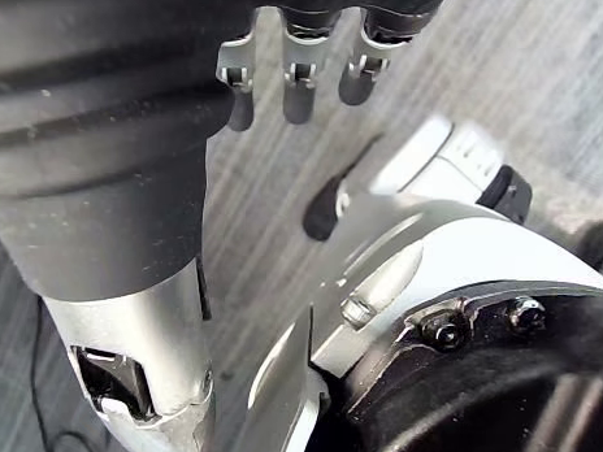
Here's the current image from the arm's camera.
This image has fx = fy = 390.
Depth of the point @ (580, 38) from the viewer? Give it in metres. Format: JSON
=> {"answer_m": 0.536}
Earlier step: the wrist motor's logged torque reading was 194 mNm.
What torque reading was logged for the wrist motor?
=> 194 mNm
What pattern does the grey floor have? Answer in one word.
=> Streaks
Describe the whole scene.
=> Silver and black mechanical parts, which look like a robot's own hand and body, fill much of the view. A ribbed black sleeve is at the left, and a curved white or silver part with a dark section and bolts is at the lower right. Behind them is a grey floor with streaky lines, along with a blurry white object with dark parts.
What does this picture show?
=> It shows a close view of black and silver robot parts above a grey, streaked floor.
